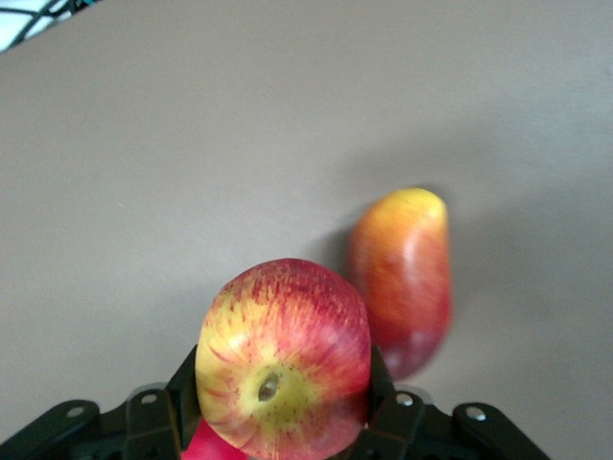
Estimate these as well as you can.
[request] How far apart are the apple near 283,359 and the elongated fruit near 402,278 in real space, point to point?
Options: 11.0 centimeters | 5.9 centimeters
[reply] 11.0 centimeters
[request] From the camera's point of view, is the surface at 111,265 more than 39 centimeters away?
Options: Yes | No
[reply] No
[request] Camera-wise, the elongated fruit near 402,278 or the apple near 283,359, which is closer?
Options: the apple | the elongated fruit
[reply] the apple
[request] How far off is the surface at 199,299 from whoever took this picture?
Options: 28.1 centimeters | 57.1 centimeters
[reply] 28.1 centimeters
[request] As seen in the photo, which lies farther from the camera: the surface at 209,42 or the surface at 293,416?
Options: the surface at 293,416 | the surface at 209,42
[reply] the surface at 209,42
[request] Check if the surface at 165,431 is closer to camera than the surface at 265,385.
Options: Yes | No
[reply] Yes
